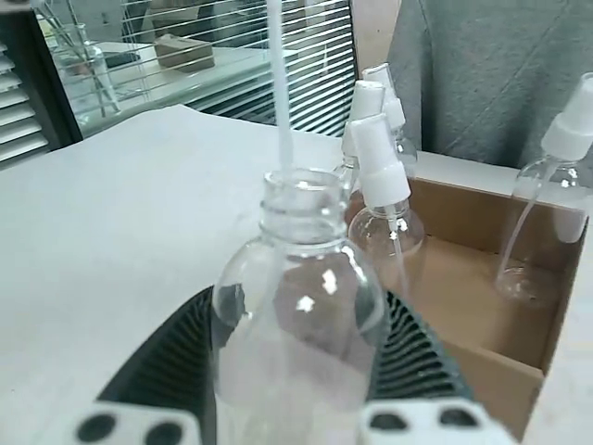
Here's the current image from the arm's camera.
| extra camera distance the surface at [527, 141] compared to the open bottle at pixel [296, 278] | 39.0cm. |
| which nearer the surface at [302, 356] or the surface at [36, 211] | The surface at [302, 356]. |
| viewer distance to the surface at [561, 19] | 40.6cm. |
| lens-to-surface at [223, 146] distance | 64.2cm. |
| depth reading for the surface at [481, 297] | 34.2cm. |
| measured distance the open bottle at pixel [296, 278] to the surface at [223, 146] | 57.1cm. |
